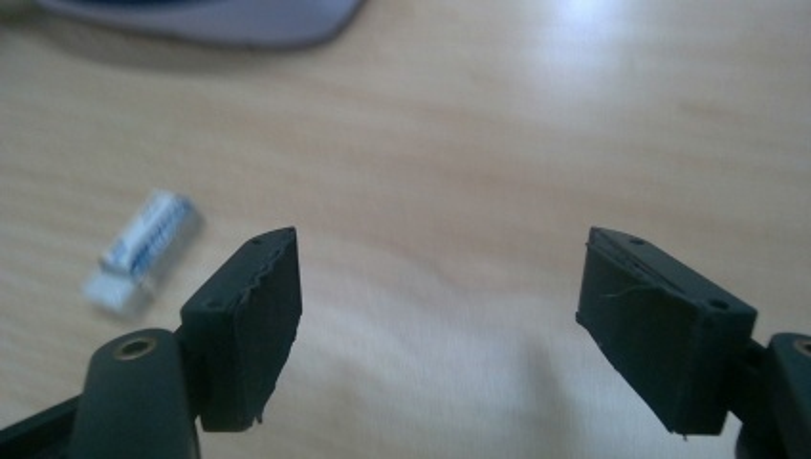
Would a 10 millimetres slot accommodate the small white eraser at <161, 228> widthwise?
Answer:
no
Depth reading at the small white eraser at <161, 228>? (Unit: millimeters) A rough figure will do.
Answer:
145 millimetres
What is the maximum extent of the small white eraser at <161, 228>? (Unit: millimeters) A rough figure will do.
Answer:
45 millimetres
